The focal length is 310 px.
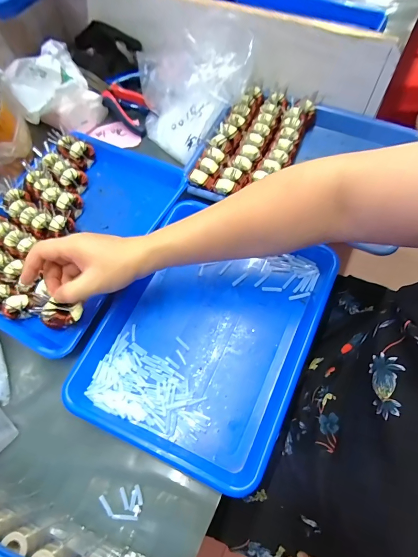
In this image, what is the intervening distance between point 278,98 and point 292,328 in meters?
0.386

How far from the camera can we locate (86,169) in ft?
1.790

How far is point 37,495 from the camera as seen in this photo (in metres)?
0.303

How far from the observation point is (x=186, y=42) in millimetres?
578

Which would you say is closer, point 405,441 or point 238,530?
point 405,441

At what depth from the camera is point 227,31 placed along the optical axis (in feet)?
1.774

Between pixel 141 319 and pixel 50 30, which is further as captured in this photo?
pixel 50 30

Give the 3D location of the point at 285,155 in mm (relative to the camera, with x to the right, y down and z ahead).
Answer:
(111, -173, 489)

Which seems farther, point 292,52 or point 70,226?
point 292,52

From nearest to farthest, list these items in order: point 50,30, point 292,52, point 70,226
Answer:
point 70,226 → point 292,52 → point 50,30

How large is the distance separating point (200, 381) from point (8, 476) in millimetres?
245

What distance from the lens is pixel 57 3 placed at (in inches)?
24.86

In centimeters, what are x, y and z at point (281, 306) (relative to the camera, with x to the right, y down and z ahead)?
(9.8, 4.3, 41.4)

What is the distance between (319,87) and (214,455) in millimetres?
573

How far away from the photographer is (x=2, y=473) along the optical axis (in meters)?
0.313

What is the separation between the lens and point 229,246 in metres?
0.358

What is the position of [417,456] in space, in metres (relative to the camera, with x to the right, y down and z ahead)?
(0.148, 0.128, 0.200)

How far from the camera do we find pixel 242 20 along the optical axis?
0.521m

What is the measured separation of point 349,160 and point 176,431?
0.335 m

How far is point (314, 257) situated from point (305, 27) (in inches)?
12.80

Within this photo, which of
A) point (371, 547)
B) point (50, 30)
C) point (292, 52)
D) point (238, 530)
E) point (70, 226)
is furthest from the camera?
point (50, 30)

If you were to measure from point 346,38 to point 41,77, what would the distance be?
444 mm

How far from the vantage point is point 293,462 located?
37.9 cm
